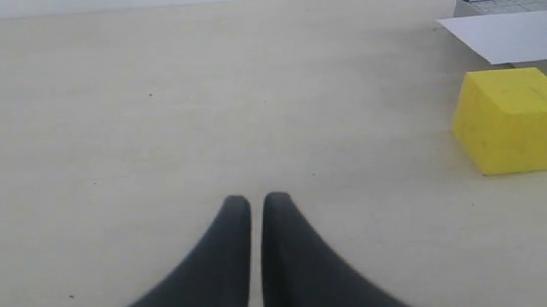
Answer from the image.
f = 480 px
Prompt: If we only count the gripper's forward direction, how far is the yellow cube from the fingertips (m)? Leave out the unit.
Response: 0.221

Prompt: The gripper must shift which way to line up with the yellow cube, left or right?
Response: right

